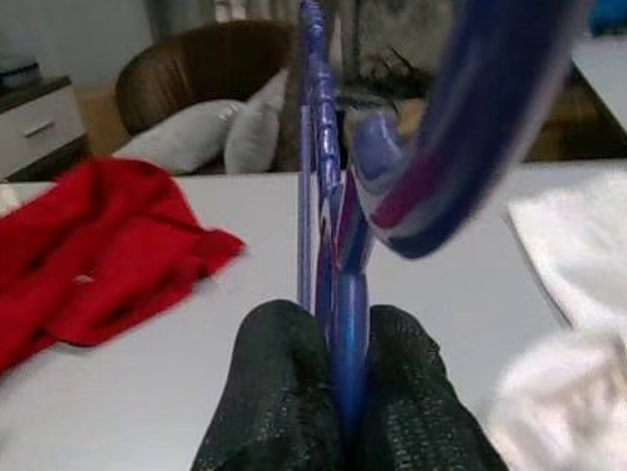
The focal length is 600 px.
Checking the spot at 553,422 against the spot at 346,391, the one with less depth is the spot at 346,391.
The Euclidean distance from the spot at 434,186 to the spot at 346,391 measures 1.1 in.
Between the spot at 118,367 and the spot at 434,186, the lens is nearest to the spot at 434,186.
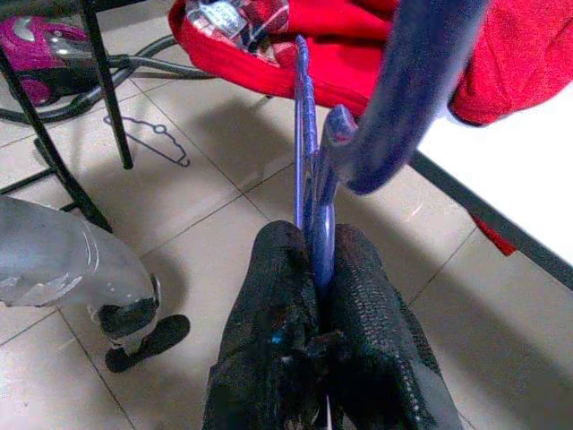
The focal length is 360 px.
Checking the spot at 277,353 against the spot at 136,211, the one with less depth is the spot at 277,353.
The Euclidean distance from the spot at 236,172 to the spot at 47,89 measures 26.4 in.
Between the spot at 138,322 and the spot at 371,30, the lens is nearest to the spot at 371,30.
